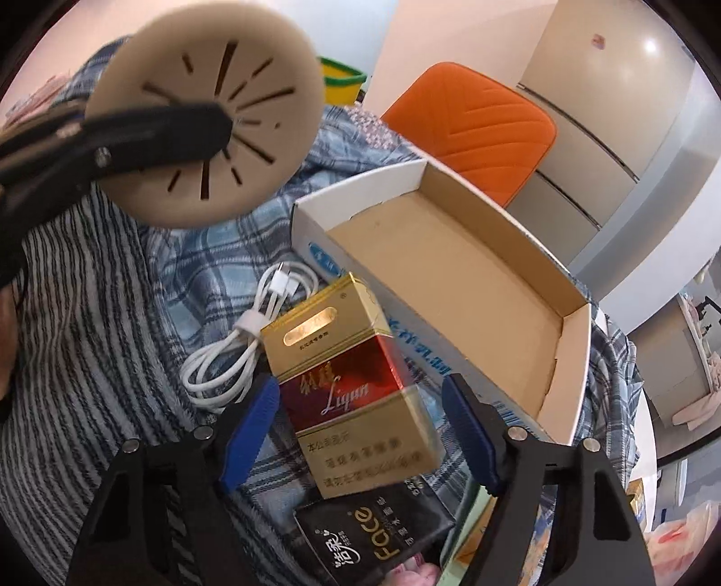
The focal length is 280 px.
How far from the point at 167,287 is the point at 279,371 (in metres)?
0.101

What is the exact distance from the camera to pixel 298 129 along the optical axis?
7.6 centimetres

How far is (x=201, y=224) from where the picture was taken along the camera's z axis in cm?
8.1

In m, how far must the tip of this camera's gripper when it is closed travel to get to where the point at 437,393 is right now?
0.063

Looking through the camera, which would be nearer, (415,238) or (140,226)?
(140,226)

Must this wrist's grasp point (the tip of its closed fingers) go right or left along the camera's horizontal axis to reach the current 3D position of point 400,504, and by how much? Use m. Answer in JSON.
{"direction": "right", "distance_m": 0.018}

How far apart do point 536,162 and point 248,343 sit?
46.3 cm

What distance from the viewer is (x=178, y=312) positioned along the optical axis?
0.493 feet

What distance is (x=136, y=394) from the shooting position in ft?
0.284

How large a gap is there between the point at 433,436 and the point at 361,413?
3.0cm

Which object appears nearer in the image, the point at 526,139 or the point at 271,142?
the point at 271,142

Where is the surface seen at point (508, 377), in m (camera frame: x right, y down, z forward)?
(0.117, 0.058, 0.191)

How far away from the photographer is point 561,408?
0.513 feet

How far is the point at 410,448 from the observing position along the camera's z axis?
92 millimetres

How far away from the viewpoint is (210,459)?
0.210 feet

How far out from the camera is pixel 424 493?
10.7 centimetres

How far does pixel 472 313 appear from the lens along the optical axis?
21.6cm

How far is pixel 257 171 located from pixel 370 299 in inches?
2.78

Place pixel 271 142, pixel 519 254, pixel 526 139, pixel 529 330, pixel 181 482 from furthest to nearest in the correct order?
pixel 526 139, pixel 519 254, pixel 529 330, pixel 271 142, pixel 181 482

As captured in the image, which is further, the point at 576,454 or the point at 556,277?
the point at 556,277

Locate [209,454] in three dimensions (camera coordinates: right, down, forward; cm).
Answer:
(-4.5, 4.5, 6.5)

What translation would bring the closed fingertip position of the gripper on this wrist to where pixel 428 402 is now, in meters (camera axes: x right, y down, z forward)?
(0.041, 0.024, 0.031)

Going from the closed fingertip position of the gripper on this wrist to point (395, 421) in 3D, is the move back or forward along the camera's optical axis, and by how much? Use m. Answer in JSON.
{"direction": "back", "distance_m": 0.033}

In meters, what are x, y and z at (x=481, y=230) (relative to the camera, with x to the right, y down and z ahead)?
(0.132, -0.080, 0.274)

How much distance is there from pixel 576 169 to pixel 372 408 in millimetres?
1020

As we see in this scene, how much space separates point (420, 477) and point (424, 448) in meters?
0.040

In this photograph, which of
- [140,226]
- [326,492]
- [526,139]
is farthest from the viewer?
[526,139]
